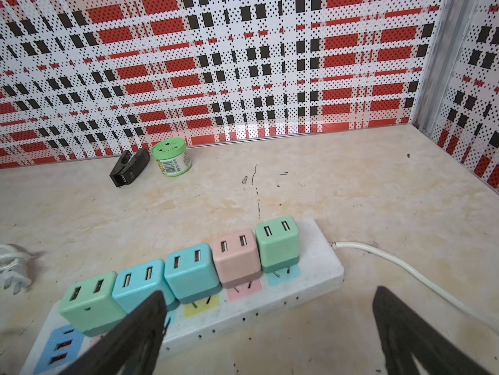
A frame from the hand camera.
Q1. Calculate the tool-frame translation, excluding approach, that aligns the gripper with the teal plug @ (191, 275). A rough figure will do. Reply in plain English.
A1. The sideways and vertical offset from the gripper's axis to the teal plug @ (191, 275) is 6 centimetres to the left and 6 centimetres down.

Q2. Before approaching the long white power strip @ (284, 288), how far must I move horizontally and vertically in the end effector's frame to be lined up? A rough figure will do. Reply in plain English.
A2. To center the long white power strip @ (284, 288) on the tool axis, the gripper moves 2 centimetres to the right and 9 centimetres down.

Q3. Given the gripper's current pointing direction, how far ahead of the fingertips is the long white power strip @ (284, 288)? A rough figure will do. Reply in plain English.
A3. Approximately 8 centimetres.

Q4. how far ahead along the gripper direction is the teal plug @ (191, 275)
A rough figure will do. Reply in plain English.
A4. The teal plug @ (191, 275) is 7 centimetres ahead.

